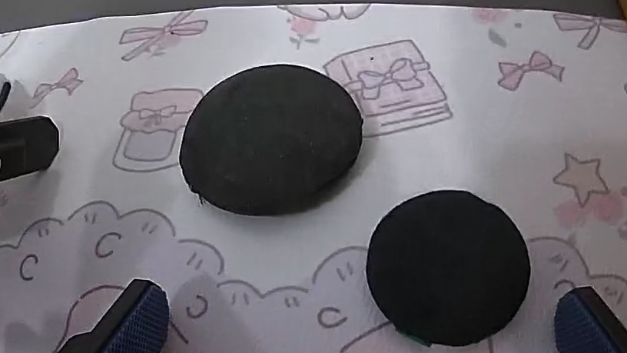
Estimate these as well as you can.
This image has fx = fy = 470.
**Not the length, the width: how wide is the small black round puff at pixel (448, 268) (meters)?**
0.042 m, roughly.

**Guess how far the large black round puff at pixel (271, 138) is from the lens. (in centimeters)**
13.2 cm or so.

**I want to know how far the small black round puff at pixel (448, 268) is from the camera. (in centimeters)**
That's 11.3 cm.

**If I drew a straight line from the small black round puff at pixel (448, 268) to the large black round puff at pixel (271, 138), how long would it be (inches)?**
Roughly 2.4 in.

